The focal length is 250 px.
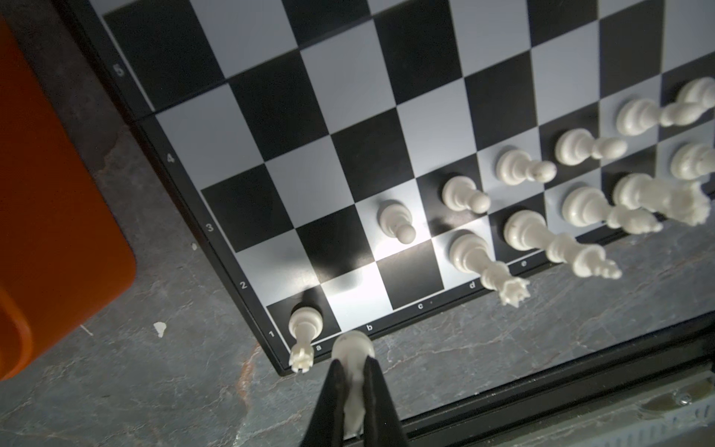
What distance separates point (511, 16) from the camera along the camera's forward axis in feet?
0.34

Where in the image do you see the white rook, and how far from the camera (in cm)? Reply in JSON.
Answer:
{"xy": [305, 321], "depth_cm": 13.0}

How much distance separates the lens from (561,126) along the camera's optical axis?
0.12 metres

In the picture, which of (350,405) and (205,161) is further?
(205,161)

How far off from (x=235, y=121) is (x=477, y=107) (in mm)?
106

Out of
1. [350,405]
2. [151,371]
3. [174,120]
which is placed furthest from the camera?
[151,371]

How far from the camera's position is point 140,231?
5.13 inches

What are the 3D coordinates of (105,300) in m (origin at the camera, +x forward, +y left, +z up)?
(0.119, 0.119, -0.033)

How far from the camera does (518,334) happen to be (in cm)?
18.1

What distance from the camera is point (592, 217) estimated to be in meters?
0.12

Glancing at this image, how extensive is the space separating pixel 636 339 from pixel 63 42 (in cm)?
38.6

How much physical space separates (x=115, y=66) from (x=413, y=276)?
154 mm

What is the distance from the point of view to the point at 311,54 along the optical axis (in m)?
0.10

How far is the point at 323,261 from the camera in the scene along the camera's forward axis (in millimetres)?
128

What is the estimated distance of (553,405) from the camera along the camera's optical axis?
0.21 m

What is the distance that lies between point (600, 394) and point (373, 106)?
11.26 inches

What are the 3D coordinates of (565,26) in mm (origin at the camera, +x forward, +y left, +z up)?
(108, -91, 81)

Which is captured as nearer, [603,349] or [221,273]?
[221,273]
